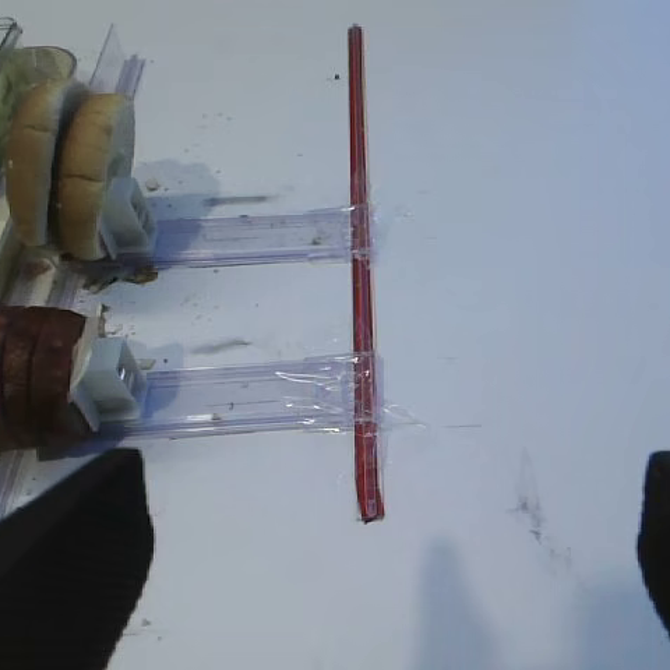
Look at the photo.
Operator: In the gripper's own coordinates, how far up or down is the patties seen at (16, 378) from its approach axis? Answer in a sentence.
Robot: The up/down offset of the patties seen at (16, 378) from the tool axis, in the end effector's frame, is 5.5cm down.
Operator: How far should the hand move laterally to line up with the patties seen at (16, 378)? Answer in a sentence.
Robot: The off-center distance of the patties seen at (16, 378) from the gripper centerline is 15.6cm to the left.
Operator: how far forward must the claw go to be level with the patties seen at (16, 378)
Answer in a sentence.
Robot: The remaining forward travel before the fingers are even with the patties seen at (16, 378) is 15.6cm.
